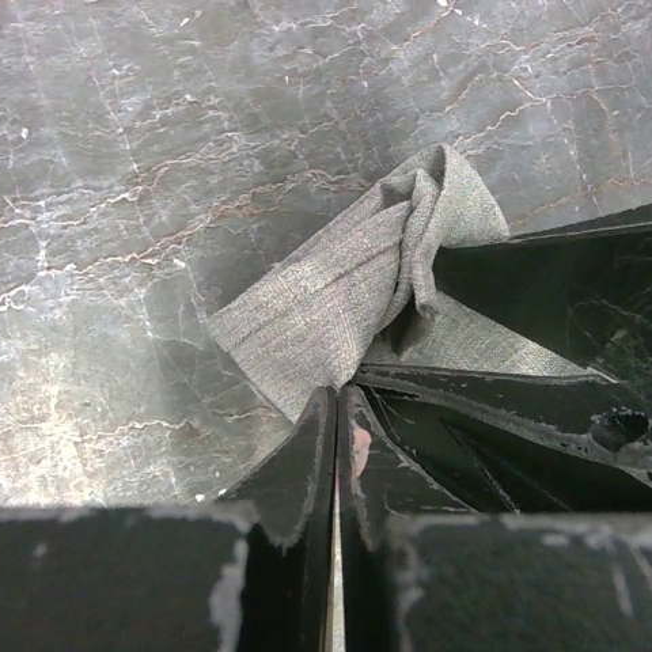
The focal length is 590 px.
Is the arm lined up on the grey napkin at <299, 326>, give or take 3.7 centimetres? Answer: Yes.
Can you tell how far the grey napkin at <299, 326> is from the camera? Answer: 14.9 centimetres.
